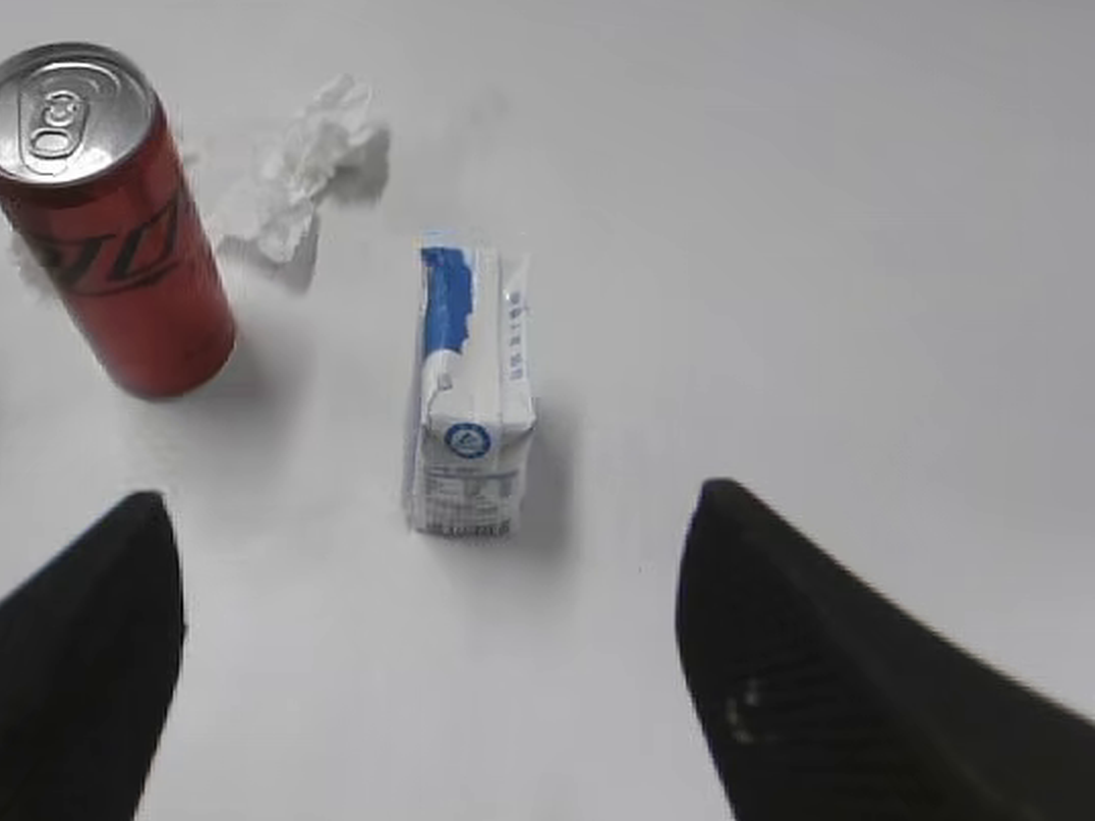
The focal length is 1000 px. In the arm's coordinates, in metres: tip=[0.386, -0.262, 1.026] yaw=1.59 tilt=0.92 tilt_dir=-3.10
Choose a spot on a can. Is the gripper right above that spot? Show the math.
Can: at (104, 214)
Where the gripper would land: (448, 777)
Error right in the picture ≈ -0.095 m
Error up in the picture ≈ 0.139 m
Picture right, in the arm's axes = (cos(yaw), sin(yaw)) = (cos(1.59), sin(1.59)) = (-0.019, 1.000)
Picture up, in the arm's axes = (-sin(yaw), cos(yaw)) = (-1.000, -0.019)
Move = error right × picture right + error up × picture up = -0.095 × (-0.019, 1.000) + 0.139 × (-1.000, -0.019) = (-0.137, -0.098) m
New position = tip + move = (0.386, -0.262) + (-0.137, -0.098) = (0.249, -0.360) m
Length of the move = √((-0.137)² + (-0.098)²) = 0.168 m
Lined up (within 0.02 m)? 0.168 ≥ 0.02, so no
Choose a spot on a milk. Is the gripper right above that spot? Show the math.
Milk: at (475, 384)
Where the gripper would land: (448, 777)
Error right in the picture ≈ 0.010 m
Error up in the picture ≈ 0.095 m
Picture right, in the arm's axes = (cos(yaw), sin(yaw)) = (cos(1.59), sin(1.59)) = (-0.019, 1.000)
Picture up, in the arm's axes = (-sin(yaw), cos(yaw)) = (-1.000, -0.019)
Move = error right × picture right + error up × picture up = 0.010 × (-0.019, 1.000) + 0.095 × (-1.000, -0.019) = (-0.095, 0.008) m
New position = tip + move = (0.386, -0.262) + (-0.095, 0.008) = (0.291, -0.254) m
Length of the move = √((-0.095)² + 0.008²) = 0.095 m
Lined up (within 0.02 m)? 0.095 ≥ 0.02, so no
